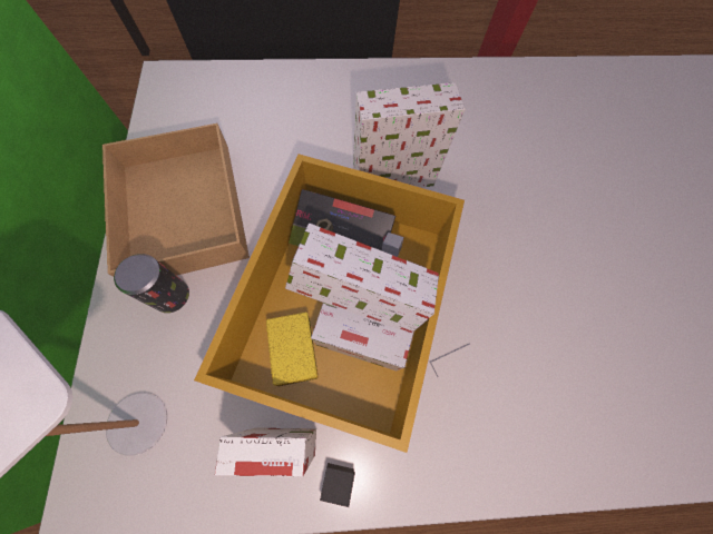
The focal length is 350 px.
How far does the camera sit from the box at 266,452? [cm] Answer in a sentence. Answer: The camera is 39.9 centimeters from the box at 266,452.
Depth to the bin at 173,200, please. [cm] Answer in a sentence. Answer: I'd say 71.4 centimeters.
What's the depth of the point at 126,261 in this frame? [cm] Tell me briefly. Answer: Looks like 53.7 centimeters.
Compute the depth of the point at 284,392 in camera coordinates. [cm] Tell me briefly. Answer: Somewhere near 58.9 centimeters.
